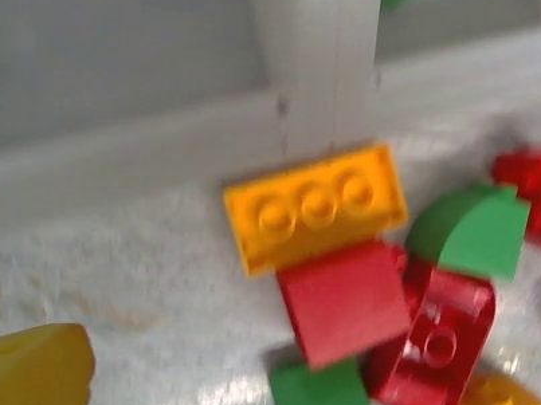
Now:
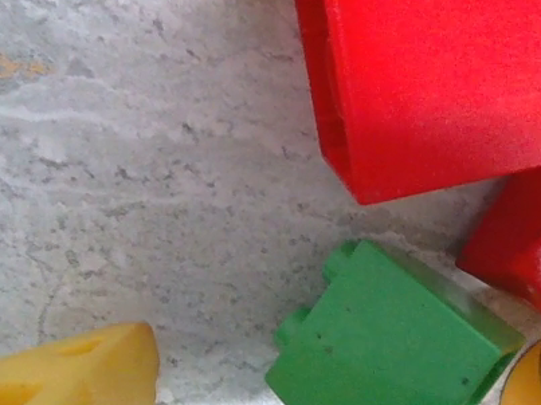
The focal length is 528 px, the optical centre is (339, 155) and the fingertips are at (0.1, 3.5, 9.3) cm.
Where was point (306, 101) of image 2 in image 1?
[285, 310]
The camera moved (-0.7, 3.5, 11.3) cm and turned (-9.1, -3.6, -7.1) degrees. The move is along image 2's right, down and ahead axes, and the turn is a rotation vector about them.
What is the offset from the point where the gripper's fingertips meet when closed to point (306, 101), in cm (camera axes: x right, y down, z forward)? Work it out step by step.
Same point in image 1: (285, 310)
Lens distortion: small
With the camera's turn undone = (285, 310) rotated by (9.1, 3.6, 7.1) degrees = (307, 216)
Parallax in y = 216 - 101 = 115 px
Pixels from centre = 216 - 155 = 61 px
Depth = (focal length * move down - pixels from centre * move ahead) / parallax = (528 * 3.5 - 61 * 11.3) / 115 = (1848 - 689.3) / 115 = 1158.7 / 115 = 10.1 cm
Right of the camera = (x - centre x) * depth / focal length = (306 - 339) * 10.1 / 528 = -0.6 cm
Down from the camera = (y - centre y) * depth / focal length = (101 - 155) * 10.1 / 528 = -1.0 cm
From the fingertips = (right, down, depth) - fingertips = (-0.6, -1.0, 10.1) - (0.1, 3.5, 9.3) = (-0.7, -4.5, 0.8) cm
Would closing now pinch that exact spot? no
